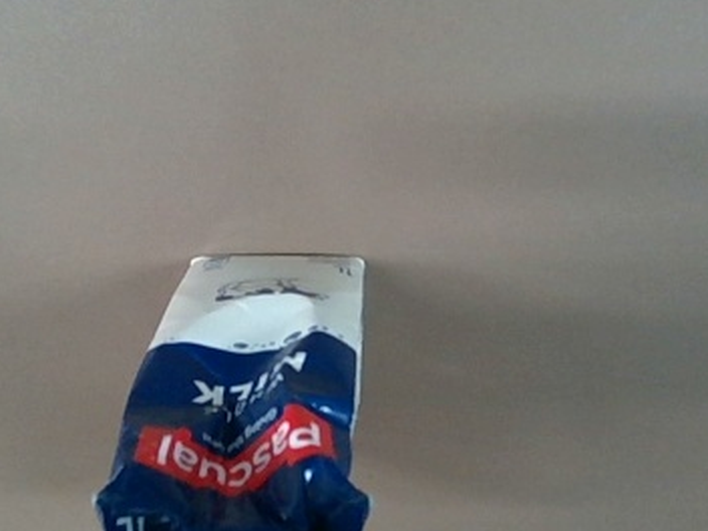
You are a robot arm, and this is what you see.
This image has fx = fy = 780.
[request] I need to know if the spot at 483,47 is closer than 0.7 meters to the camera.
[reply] Yep.
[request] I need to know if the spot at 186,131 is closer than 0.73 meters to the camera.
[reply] Yep.
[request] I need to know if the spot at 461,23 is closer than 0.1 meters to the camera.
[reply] Nope.
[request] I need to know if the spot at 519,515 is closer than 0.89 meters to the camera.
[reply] Yep.
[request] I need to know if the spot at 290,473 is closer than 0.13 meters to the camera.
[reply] Nope.
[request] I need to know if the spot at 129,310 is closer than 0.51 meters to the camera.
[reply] Yep.
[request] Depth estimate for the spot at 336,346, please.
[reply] 0.224 meters.
